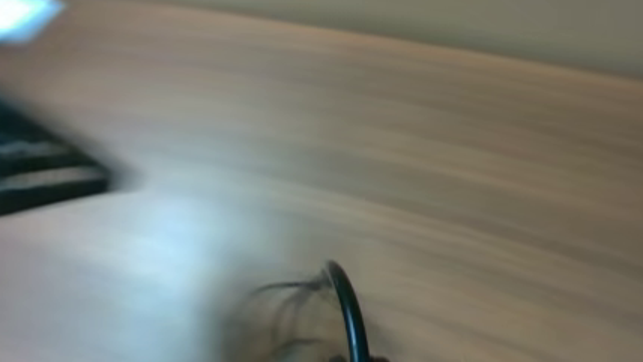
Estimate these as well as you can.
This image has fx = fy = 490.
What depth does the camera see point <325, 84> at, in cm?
60.2 centimeters
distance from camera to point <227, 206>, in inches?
21.3 inches
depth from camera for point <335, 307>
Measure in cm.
45.7 centimeters
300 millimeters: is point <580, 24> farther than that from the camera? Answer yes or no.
Yes
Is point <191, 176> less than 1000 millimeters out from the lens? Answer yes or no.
Yes
